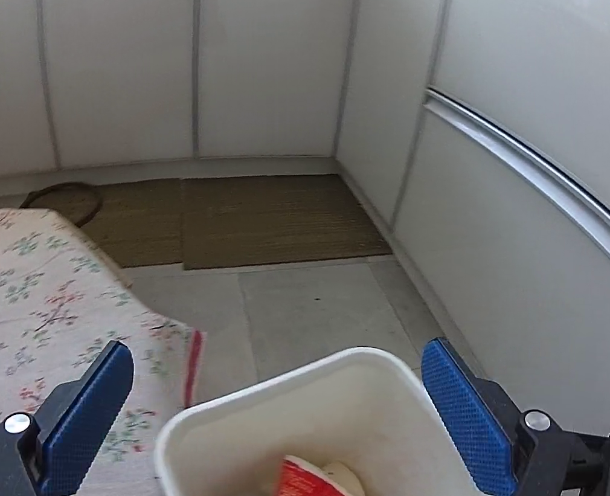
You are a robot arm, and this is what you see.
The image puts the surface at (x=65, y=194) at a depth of 0.90 m.
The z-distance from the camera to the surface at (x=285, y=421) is 0.32 m.
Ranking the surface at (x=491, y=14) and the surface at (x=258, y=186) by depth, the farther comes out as the surface at (x=258, y=186).
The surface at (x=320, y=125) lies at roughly 1.01 m from the camera.
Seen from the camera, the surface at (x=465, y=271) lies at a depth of 0.56 m.
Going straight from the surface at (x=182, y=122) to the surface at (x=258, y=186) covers 0.28 m.
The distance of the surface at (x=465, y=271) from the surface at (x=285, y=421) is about 0.39 m.
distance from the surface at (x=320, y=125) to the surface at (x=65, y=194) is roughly 0.76 m
